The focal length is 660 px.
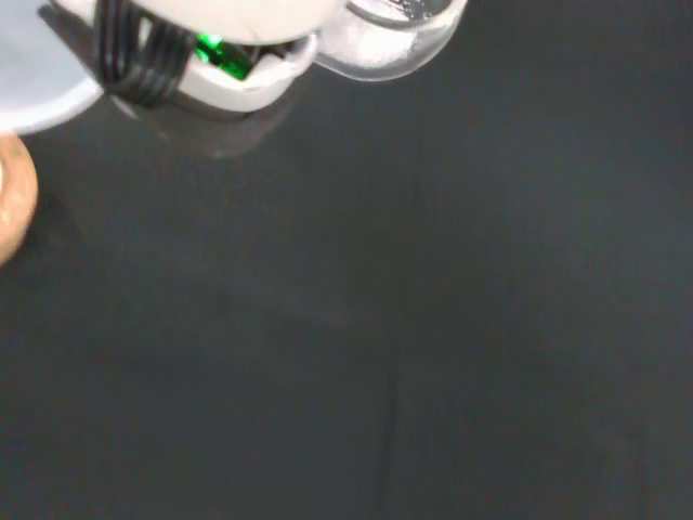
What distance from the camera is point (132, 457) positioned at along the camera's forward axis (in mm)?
305

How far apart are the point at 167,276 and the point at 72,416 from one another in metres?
0.082

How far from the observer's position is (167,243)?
1.149 feet

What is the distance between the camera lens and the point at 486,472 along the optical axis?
410mm

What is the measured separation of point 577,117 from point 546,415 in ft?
0.951

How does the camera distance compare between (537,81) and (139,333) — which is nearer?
(139,333)

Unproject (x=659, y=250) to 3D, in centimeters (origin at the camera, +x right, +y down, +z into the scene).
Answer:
(28.0, -0.9, 60.3)

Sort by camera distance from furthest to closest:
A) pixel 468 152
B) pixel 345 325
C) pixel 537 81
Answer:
pixel 537 81
pixel 468 152
pixel 345 325

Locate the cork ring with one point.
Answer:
[14,206]

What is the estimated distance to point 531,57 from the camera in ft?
1.963

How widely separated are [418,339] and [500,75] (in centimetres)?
26.8

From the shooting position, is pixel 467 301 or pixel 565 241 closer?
pixel 467 301

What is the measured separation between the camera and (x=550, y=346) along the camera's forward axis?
48.2cm

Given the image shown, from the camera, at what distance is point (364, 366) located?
389mm

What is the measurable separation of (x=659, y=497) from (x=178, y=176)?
0.409 meters

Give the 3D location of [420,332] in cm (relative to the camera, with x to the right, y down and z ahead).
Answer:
(4.5, 4.5, 42.1)

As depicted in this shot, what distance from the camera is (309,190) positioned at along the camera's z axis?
16.26 inches

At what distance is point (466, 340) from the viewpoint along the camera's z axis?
0.439 meters
